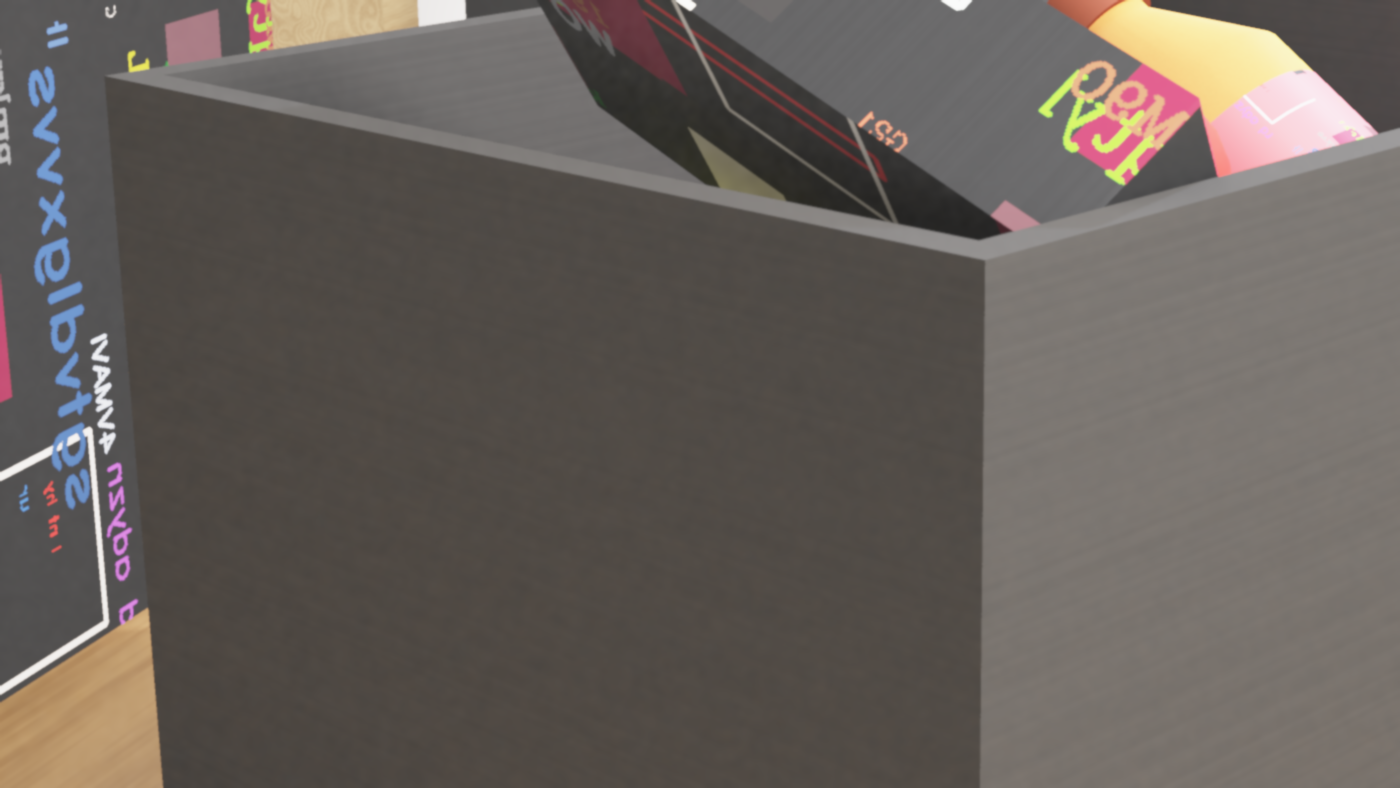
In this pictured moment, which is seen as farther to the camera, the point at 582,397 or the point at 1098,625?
the point at 582,397

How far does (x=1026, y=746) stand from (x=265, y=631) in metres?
0.214

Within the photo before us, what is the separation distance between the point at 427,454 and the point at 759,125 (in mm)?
95

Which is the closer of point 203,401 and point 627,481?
point 627,481

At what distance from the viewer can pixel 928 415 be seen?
0.458 m

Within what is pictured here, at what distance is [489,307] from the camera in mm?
538

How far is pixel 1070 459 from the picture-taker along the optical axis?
468 millimetres

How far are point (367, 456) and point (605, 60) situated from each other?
0.334 feet

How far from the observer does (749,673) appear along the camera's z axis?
50.5 cm

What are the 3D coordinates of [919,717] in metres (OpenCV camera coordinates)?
(0.038, 0.056, 0.475)

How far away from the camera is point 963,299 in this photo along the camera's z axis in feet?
1.467

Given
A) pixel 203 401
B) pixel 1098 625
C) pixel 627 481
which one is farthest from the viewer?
pixel 203 401

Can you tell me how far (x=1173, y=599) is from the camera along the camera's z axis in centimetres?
49.8

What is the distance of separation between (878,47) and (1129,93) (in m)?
0.049

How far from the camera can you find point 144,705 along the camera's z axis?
84.2 cm

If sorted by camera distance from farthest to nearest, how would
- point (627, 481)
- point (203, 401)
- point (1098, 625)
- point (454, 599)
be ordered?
point (203, 401) → point (454, 599) → point (627, 481) → point (1098, 625)

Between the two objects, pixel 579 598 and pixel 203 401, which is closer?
pixel 579 598

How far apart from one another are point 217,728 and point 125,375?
80.4cm

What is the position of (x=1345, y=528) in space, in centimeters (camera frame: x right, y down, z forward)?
(12.5, 2.6, 53.4)

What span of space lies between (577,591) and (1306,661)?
141mm

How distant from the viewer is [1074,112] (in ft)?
1.597

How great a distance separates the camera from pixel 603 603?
1.746 feet

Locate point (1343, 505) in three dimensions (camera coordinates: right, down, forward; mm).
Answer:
(124, 21, 532)
